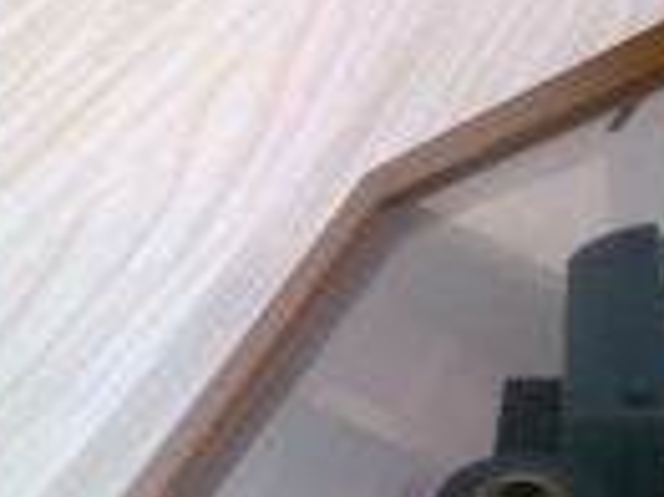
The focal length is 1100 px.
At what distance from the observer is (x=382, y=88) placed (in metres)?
0.429

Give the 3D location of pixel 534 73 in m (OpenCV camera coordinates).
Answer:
(0.083, -0.071, 0.441)

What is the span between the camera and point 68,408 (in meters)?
0.343

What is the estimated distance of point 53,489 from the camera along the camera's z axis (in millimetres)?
329

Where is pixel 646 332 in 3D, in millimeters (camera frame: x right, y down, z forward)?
(26, 7, 87)

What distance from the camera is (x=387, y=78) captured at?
0.433 m

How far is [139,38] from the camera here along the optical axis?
0.435 m

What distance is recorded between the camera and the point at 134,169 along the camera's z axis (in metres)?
0.398

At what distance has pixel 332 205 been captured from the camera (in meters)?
0.393

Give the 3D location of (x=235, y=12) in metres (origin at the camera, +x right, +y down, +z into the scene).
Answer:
(-0.035, -0.092, 0.447)

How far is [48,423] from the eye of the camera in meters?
0.340

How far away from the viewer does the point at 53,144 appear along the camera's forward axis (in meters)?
0.402

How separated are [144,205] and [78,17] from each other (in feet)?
0.303
